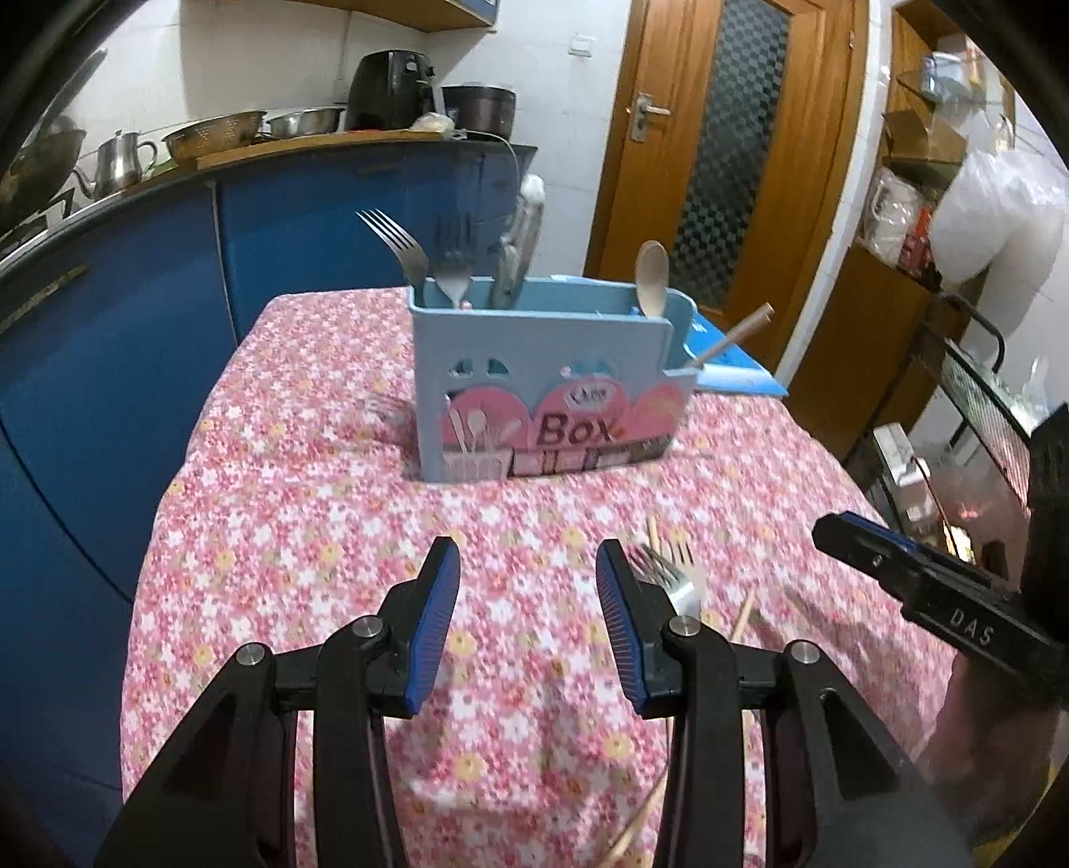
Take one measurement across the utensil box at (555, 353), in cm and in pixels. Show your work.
Actual size ≈ 13.0 cm
Opposite edges: (550, 279), (563, 472)
Apparent size = √((563 - 550)² + (472 - 279)²) = 193 px
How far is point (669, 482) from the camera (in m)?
0.28
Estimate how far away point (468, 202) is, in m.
1.02
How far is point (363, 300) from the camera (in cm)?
44.7
